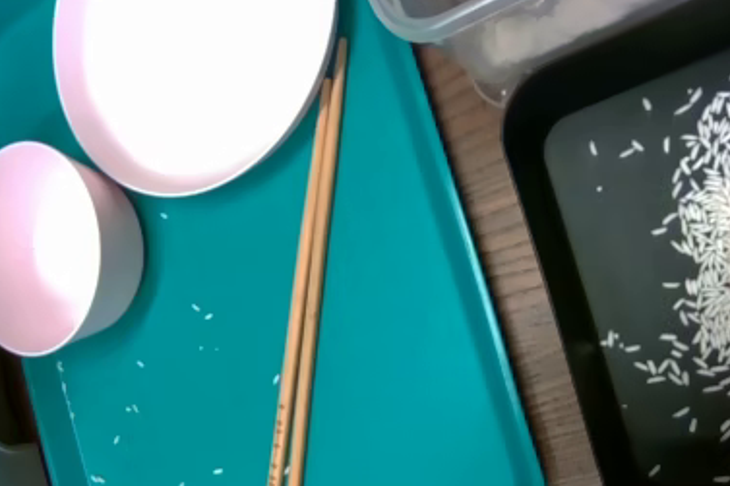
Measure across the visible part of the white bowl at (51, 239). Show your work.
True size ≈ 12.0 cm
Opposite edges: (3, 150), (87, 333)
Size in the image = sqrt((87 - 3)^2 + (333 - 150)^2) = 201 px
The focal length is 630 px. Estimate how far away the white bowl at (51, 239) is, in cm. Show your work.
Depth = focal length * true size / size in the image = 630 * 12.0 / 201 = 37.6 cm
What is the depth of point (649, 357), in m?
0.263
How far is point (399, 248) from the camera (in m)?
0.307
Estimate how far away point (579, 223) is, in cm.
27.1
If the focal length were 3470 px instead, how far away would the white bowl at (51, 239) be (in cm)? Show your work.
Depth = focal length * true size / size in the image = 3470 * 12.0 / 201 = 207.2 cm
